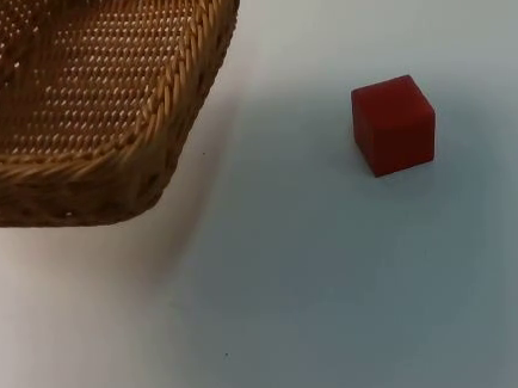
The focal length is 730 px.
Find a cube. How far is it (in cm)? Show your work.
Position in the image: (392, 123)
Edge pixels: (382, 82), (407, 168)
Apparent size = √((407 − 382)² + (168 − 82)²) = 90 px
Physical size ≈ 6.8 cm
Depth = focal length × physical size / apparent size = 730 × 6.8 / 90 = 55.2 cm
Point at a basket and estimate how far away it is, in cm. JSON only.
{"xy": [92, 67], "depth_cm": 53.7}
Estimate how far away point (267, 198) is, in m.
0.550
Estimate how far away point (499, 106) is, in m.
0.605
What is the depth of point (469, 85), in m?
0.627
